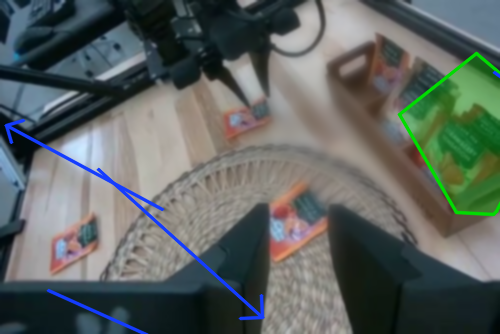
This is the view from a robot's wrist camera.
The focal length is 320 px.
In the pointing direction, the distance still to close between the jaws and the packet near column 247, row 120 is 39.2 cm.
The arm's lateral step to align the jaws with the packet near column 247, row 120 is 4.5 cm to the left.
